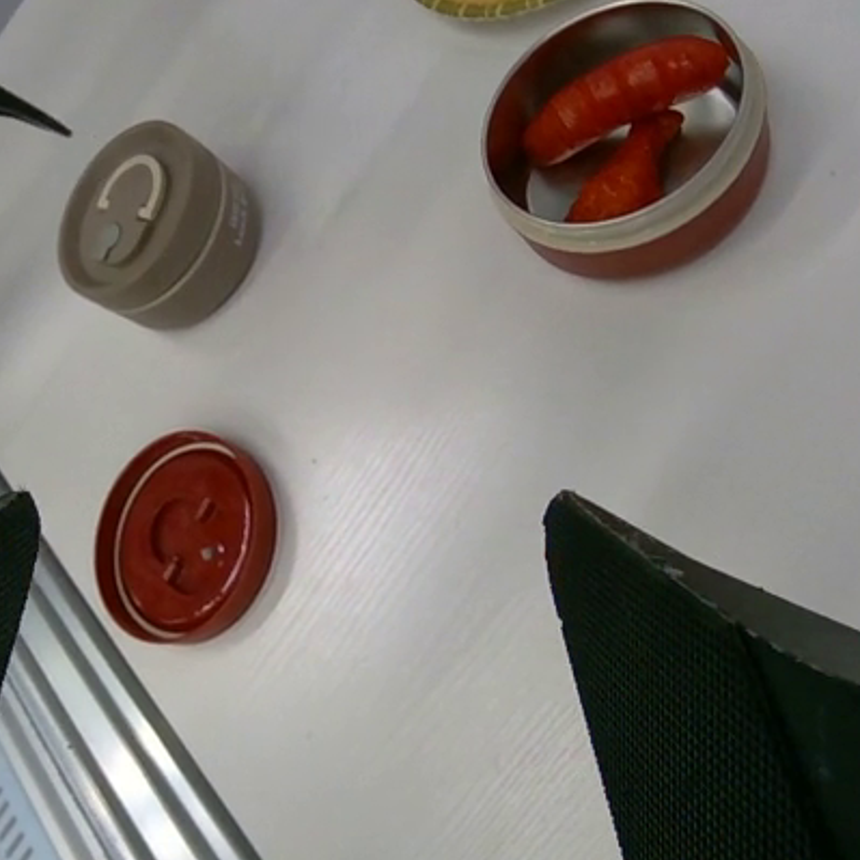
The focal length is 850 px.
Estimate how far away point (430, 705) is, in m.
0.368
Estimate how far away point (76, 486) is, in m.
0.541
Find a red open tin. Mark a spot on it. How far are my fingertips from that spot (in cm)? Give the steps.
Where the fingertips would meet: pixel (284, 510), depth ≈ 14.9 cm
Red open tin: pixel (667, 246), depth ≈ 34.7 cm
Ahead = object depth - fingertip depth = 34.7 - 14.9 = 19.8 cm
Right of the fingertips ≈ 15.3 cm
Down from the fingertips ≈ -8.1 cm
Straight-line distance = √(ahead² + right² + down²) = √(19.8² + 15.3² + (-8.1)²) = 26.3 cm
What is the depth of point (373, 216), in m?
0.474
